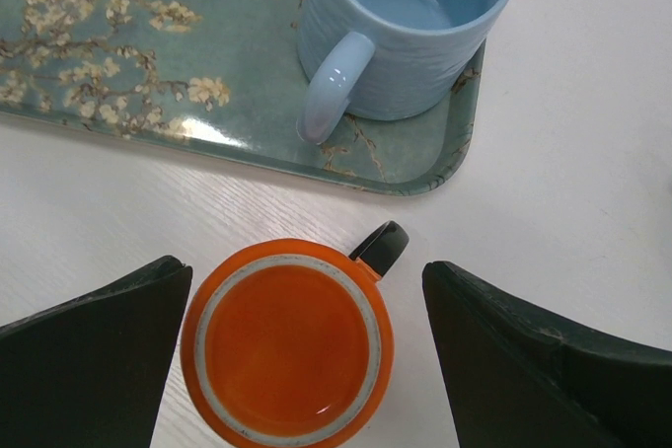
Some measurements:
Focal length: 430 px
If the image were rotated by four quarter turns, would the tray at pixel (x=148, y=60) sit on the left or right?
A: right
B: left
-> B: left
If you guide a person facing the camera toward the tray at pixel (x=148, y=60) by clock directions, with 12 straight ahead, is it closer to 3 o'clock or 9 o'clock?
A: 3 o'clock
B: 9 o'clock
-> A: 3 o'clock
